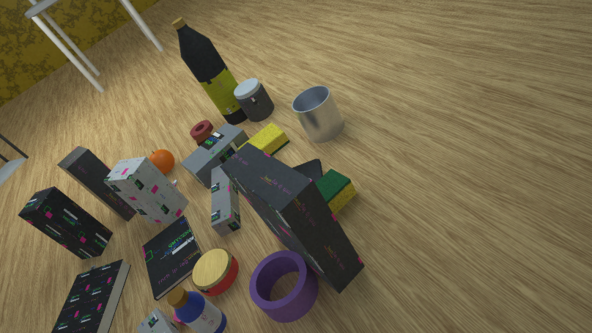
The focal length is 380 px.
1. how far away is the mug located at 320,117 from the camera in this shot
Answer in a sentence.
It's about 81.1 centimetres away.
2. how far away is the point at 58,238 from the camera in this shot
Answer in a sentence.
It's about 88.8 centimetres away.
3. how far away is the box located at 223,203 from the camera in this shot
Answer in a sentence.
It's about 79.4 centimetres away.
